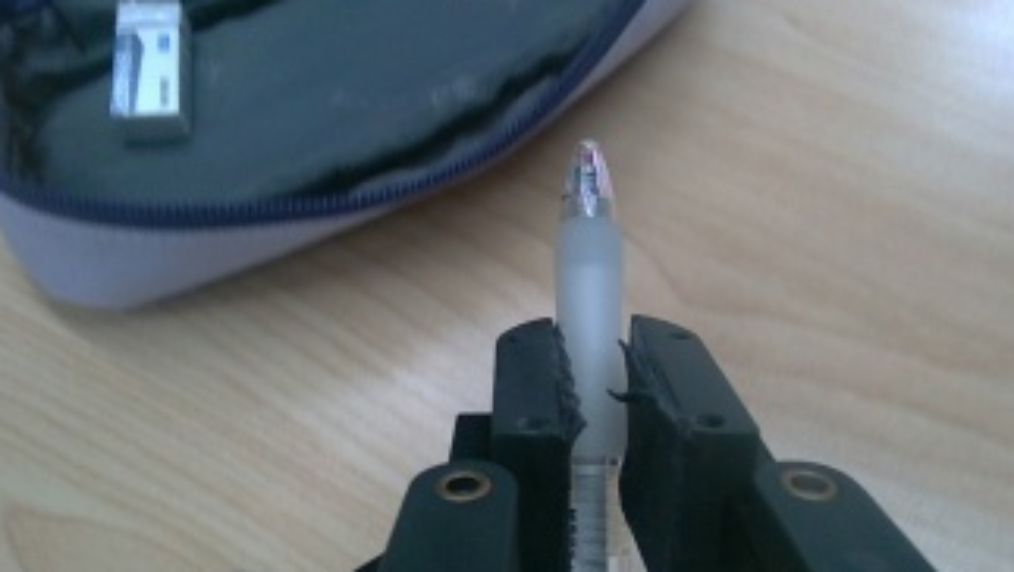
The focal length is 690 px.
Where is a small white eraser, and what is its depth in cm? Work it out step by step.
Pixel: (152, 89)
Edge pixels: (114, 70), (186, 70)
Span in pixels = 186 − 114 = 72 px
True span ≈ 1.9 cm
Depth = focal length × true span / span in pixels = 690 × 1.9 / 72 = 18.2 cm
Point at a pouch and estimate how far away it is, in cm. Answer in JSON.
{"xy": [384, 67], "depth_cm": 19.9}
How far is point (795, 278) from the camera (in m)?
0.164
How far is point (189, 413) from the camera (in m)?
0.156
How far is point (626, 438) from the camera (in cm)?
9.2
